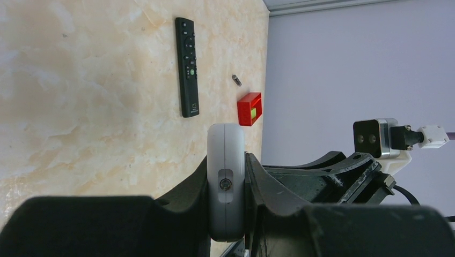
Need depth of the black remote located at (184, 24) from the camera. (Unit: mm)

I'd say 347 millimeters.

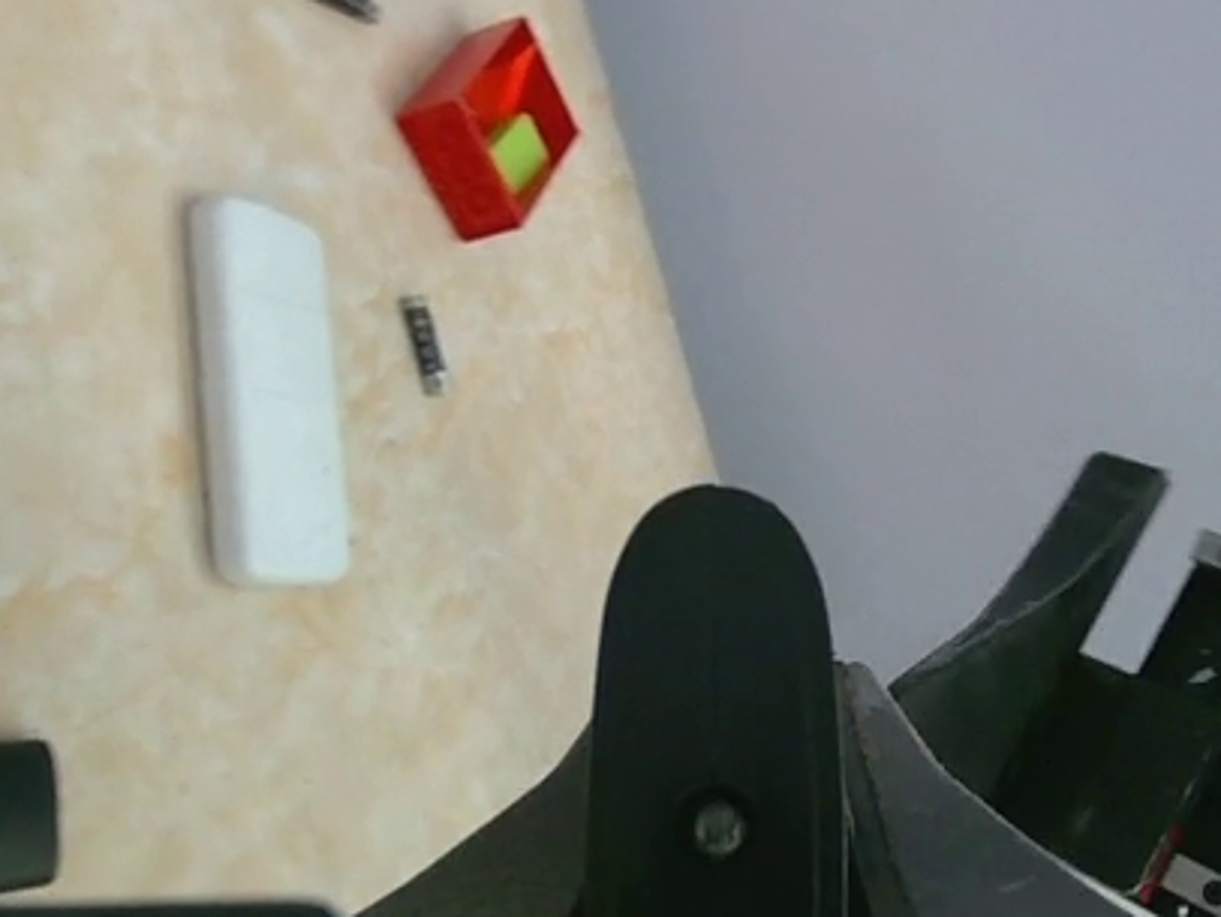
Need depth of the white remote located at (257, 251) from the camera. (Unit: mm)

I'd say 446 millimeters.

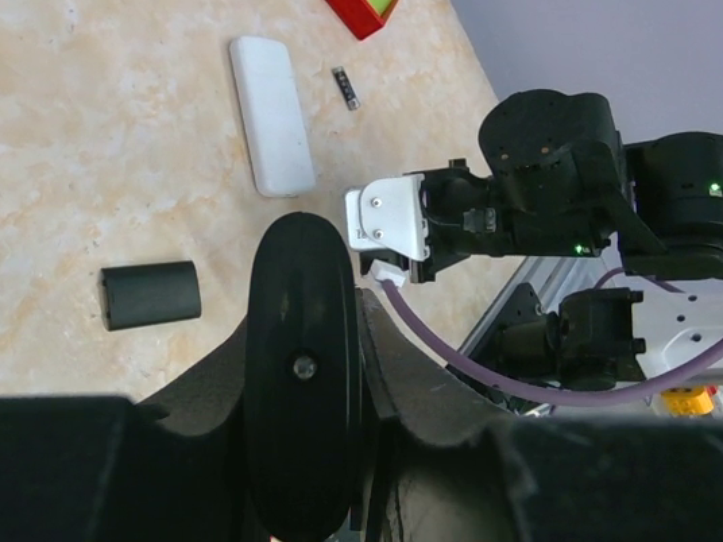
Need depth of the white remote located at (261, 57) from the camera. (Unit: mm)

I'd say 474 millimeters.

